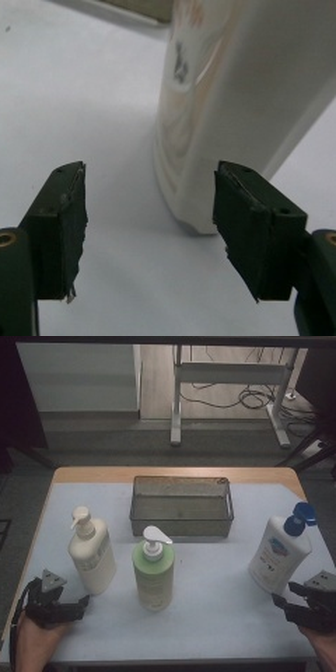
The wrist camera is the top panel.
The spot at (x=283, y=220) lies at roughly 7.4 cm from the camera.
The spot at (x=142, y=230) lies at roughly 17.9 cm from the camera.
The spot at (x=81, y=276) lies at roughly 16.1 cm from the camera.
